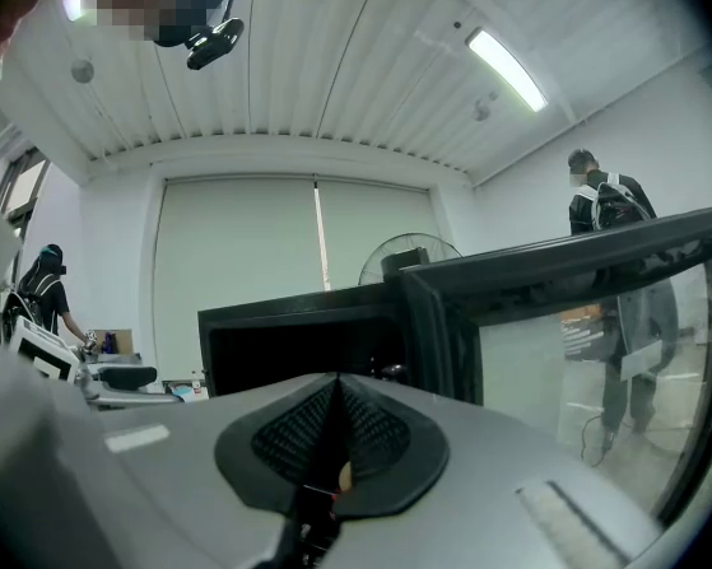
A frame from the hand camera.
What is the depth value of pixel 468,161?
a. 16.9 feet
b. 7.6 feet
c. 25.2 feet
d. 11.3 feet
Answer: b.
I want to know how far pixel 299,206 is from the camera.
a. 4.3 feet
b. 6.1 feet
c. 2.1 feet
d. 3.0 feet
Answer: b.
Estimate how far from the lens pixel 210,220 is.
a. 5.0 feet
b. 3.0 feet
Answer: a.
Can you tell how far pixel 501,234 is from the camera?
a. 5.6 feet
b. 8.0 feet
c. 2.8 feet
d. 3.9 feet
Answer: b.
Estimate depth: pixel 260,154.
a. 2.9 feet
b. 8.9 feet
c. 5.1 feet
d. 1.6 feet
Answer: c.
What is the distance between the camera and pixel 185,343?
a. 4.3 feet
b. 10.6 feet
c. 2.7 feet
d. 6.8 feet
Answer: a.
